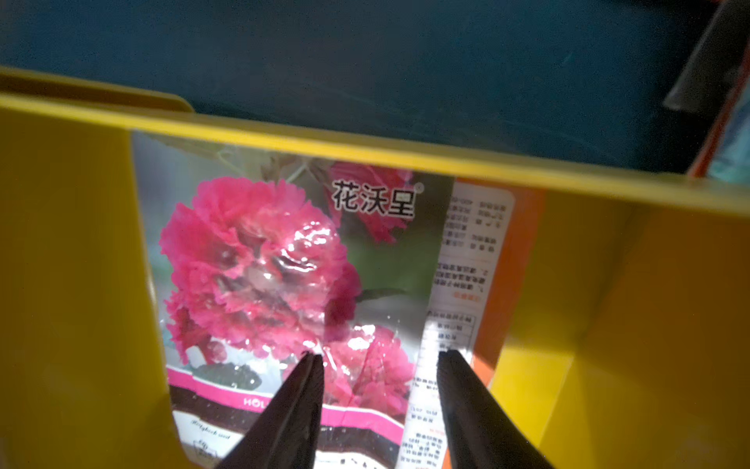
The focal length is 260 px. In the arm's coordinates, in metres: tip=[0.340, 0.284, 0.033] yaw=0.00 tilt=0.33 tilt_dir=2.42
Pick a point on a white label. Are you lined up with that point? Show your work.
White label: at (467, 295)
Spot straight below the gripper: (391, 363)
Offset right in the image ≈ 0.025 m
Offset up in the image ≈ 0.027 m
Image right, in the arm's axes = (cos(yaw), sin(yaw)) = (cos(0.00), sin(0.00)) = (1.000, 0.000)
Image up, in the arm's axes = (-sin(yaw), cos(yaw)) = (0.000, 1.000)
Move = offset right · image right + offset up · image up = 0.025 · (1.000, 0.000) + 0.027 · (0.000, 1.000) = (0.025, 0.027) m
Goal = tip + move = (0.340, 0.284) + (0.025, 0.027) = (0.365, 0.311) m
Length of the move = √(0.025² + 0.027²) = 0.037 m
Lined up (within 0.02 m)? 0.037 ≥ 0.02, so no
